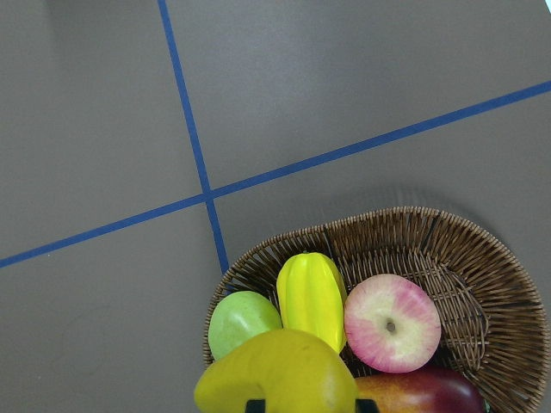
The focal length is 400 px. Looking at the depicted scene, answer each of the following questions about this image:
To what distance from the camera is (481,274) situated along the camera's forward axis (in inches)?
14.50

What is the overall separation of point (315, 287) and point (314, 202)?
110 millimetres

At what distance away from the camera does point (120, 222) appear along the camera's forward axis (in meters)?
0.487

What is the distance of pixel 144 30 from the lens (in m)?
0.509

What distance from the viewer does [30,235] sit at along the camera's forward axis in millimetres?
515

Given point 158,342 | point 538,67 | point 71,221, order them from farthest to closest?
1. point 71,221
2. point 158,342
3. point 538,67

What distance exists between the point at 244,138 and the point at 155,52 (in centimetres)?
16.9

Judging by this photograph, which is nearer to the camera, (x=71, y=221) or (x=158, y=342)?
(x=158, y=342)

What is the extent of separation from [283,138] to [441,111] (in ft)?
0.556

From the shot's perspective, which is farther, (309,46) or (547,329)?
(309,46)

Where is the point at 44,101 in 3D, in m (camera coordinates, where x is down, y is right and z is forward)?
(-0.140, -0.311, 0.533)

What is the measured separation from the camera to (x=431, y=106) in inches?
16.46

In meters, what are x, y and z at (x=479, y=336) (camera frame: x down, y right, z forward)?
(0.123, 0.189, 0.369)

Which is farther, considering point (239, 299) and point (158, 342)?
point (158, 342)

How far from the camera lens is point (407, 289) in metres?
0.331

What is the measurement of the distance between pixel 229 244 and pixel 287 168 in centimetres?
10.9

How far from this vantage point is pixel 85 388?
1.554 ft

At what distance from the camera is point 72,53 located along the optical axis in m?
0.530

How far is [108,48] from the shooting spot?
518 mm

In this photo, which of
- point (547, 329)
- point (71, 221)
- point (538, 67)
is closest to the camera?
point (547, 329)

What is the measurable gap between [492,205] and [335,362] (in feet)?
0.992

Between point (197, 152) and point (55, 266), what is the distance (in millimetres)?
234

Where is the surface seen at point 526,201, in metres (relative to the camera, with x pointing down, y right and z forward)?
(-0.003, 0.246, 0.388)
